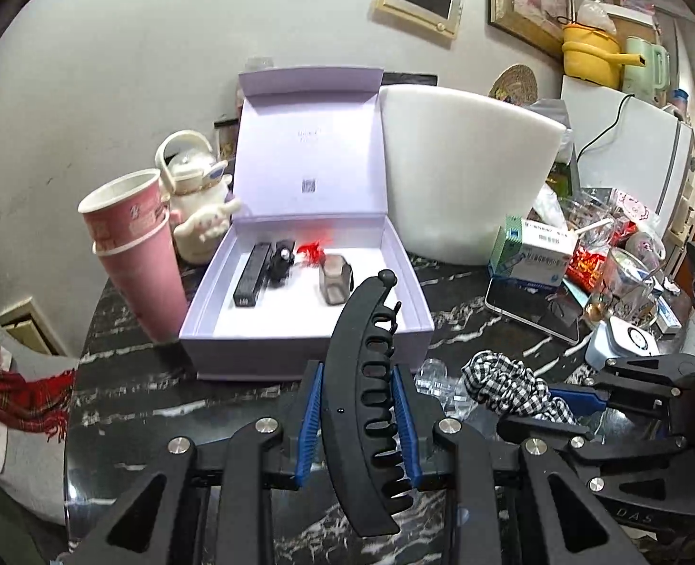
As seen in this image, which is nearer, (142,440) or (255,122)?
(142,440)

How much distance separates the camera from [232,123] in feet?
1.572

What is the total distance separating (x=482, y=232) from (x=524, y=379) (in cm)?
30.0

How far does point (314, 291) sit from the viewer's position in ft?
1.173

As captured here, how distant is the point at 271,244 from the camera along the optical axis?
0.416 metres

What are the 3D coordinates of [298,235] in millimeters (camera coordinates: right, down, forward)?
(-71, -68, 414)

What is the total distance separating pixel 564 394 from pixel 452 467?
114 millimetres

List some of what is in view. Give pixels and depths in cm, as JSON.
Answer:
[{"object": "black hair clip", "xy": [363, 401], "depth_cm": 10.7}, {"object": "open box", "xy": [309, 339], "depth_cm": 22.8}]

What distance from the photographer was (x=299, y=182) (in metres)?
0.398

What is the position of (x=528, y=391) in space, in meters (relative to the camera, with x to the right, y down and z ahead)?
(0.096, 0.057, 0.126)

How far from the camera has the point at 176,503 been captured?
44 millimetres

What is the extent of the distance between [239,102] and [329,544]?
612 mm

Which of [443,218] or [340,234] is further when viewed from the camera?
[340,234]

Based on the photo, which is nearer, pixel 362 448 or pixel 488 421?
pixel 362 448

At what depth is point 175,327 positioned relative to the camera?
0.908 ft

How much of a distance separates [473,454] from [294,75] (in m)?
0.491

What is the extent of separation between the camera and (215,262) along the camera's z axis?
0.318m

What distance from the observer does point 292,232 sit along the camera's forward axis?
1.347ft
